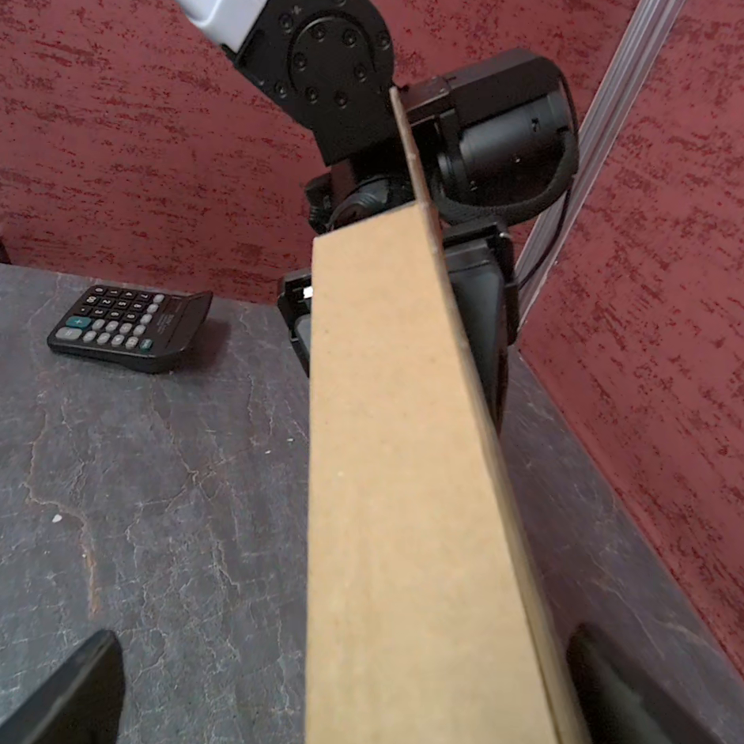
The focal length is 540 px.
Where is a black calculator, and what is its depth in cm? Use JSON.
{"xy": [131, 326], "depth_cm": 56.2}
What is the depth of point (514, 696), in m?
0.079
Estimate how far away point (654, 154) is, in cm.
63.4
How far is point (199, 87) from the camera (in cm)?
61.7
